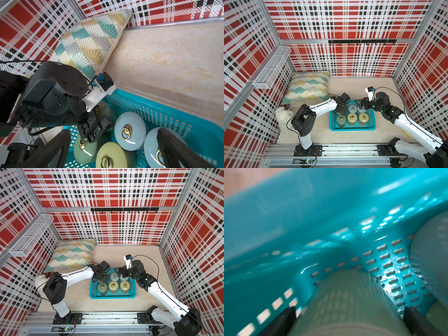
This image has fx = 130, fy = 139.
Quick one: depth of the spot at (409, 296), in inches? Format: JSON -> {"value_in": 6}
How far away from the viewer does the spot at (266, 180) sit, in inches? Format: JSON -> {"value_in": 5}
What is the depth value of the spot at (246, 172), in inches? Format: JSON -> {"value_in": 5}
